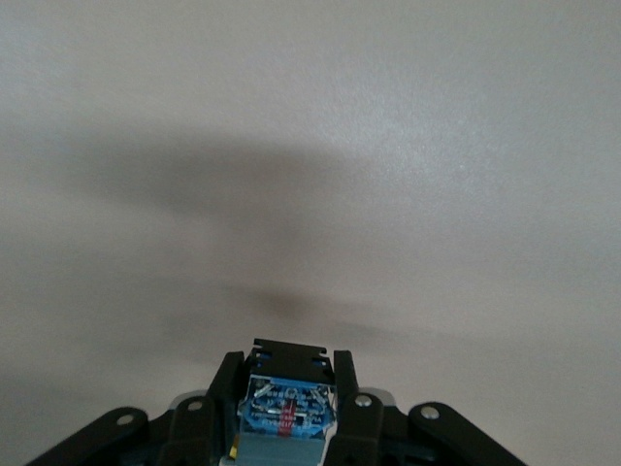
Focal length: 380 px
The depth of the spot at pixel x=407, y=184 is 18.9 cm.
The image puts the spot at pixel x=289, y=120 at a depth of 18.3 cm.
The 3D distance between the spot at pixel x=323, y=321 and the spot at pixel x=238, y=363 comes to 6.7 cm.
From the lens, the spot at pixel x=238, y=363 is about 14.8 cm away.
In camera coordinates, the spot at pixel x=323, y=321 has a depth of 20.5 cm.
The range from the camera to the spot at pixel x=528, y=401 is 21.5 cm.
